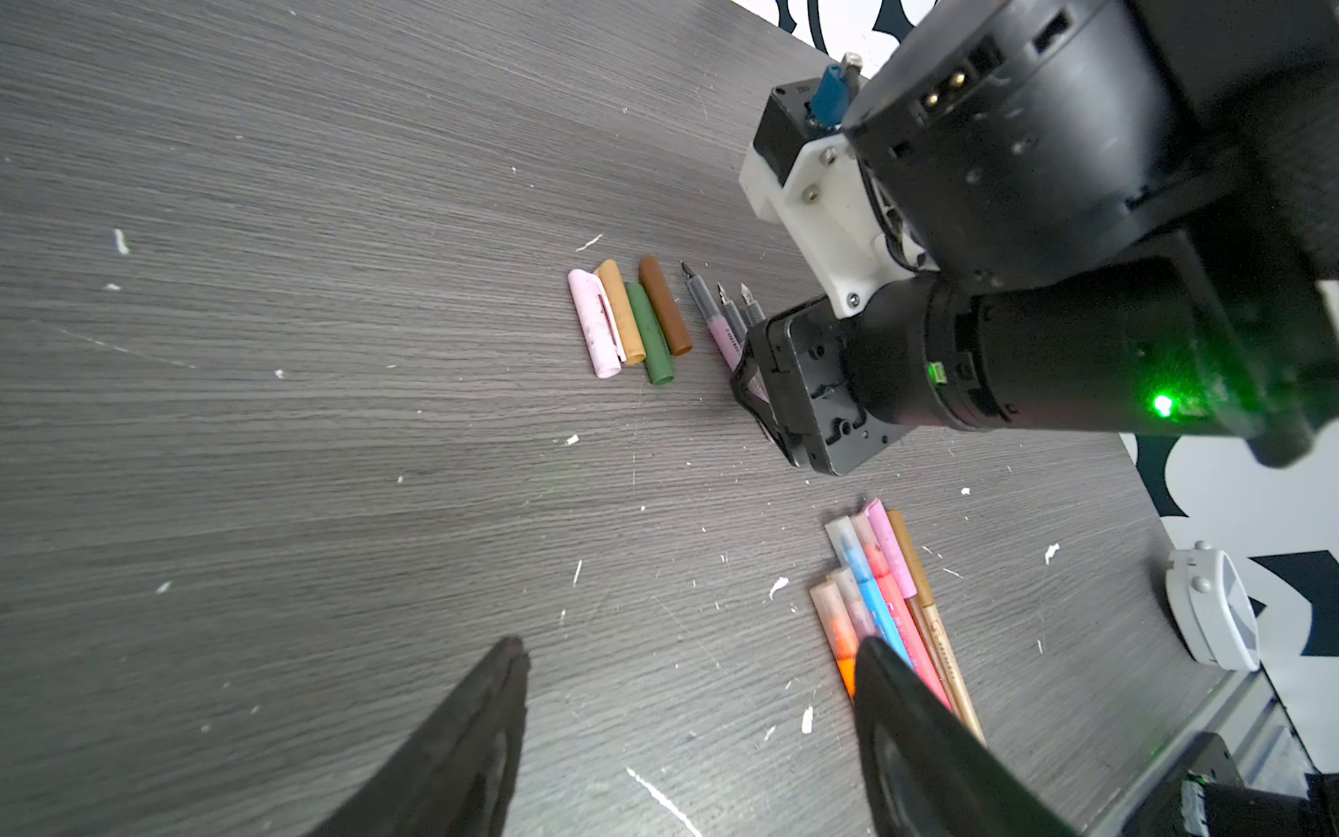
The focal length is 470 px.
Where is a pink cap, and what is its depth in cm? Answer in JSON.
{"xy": [588, 289], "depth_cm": 25.6}
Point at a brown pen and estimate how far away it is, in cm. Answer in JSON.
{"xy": [923, 605], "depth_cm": 29.2}
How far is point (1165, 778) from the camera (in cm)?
36.5
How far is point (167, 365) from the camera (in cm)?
16.7
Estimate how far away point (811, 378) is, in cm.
19.4
